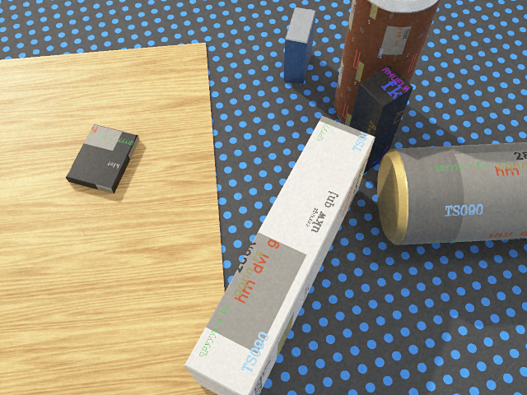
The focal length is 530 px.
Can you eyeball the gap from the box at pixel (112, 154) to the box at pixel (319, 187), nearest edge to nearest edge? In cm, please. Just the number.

12.6

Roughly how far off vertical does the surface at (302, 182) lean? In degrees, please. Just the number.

90

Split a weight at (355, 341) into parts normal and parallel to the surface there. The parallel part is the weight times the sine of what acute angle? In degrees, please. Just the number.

0

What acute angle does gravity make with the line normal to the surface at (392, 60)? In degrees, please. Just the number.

90

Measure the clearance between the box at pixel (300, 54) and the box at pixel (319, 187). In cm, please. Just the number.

8.3

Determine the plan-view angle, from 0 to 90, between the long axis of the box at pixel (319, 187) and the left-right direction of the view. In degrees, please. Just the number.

63

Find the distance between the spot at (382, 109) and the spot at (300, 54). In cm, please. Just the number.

11.3

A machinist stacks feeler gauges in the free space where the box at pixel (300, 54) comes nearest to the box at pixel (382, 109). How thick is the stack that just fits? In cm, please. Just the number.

7.4

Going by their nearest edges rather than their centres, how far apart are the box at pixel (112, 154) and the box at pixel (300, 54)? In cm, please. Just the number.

13.1

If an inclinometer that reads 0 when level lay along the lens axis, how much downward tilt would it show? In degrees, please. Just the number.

63

